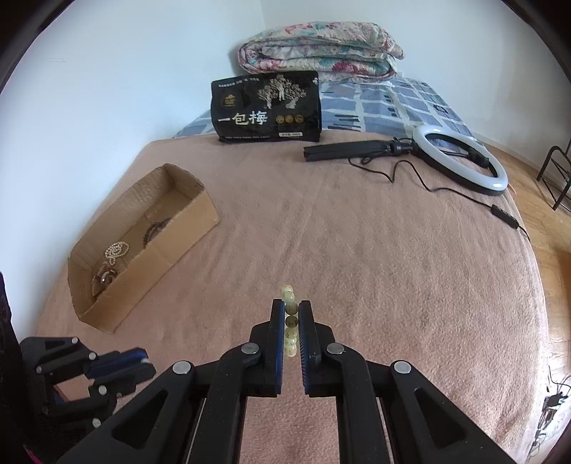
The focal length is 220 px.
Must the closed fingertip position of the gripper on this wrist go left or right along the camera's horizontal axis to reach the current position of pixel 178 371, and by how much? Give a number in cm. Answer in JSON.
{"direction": "left", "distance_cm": 4.0}

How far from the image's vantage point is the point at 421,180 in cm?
30.6

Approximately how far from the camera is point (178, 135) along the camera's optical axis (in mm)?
604

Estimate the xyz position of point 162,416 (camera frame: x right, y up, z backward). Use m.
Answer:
(-0.036, -0.048, -0.041)

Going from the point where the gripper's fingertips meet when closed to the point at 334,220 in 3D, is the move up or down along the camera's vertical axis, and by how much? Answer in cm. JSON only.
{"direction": "up", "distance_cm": 7.4}

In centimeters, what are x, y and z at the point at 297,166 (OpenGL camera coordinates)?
(1.9, 14.3, -36.7)

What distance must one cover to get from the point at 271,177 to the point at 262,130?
0.14 metres

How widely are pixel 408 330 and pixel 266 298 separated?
0.16m

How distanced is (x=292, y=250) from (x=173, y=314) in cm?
16.9

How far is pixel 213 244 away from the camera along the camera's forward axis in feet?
0.95

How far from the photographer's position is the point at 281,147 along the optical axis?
1.349 feet

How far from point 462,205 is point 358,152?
0.683ft

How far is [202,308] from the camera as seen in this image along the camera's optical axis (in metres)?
0.24

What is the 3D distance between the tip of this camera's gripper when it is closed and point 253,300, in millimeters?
115

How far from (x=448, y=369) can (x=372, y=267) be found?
0.495 feet

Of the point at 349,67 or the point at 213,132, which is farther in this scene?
the point at 349,67

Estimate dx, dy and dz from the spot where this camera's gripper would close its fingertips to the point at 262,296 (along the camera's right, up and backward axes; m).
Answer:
(-0.029, -0.017, -0.108)

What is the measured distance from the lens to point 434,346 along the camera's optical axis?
0.570 ft

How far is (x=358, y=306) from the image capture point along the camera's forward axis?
0.21m

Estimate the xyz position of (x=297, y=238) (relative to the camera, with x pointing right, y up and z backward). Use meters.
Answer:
(0.012, 0.012, -0.277)

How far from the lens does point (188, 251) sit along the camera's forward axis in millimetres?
288

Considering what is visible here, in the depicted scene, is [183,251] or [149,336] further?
[183,251]

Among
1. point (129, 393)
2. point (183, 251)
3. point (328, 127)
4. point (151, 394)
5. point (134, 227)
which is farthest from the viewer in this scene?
point (328, 127)

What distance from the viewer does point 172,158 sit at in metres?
0.46

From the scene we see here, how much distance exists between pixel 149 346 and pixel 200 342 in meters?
0.08

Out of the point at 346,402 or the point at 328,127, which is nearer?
the point at 346,402

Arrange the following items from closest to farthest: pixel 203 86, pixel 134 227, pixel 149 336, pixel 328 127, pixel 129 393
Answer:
pixel 129 393
pixel 149 336
pixel 134 227
pixel 328 127
pixel 203 86
